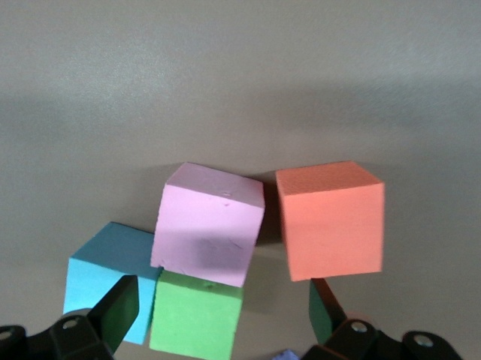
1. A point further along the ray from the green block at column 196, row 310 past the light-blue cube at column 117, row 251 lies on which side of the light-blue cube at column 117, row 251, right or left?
left
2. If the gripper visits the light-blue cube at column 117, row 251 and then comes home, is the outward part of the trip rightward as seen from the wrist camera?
no
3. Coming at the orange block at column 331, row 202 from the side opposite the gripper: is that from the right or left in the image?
right
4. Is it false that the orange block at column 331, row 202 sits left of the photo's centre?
yes
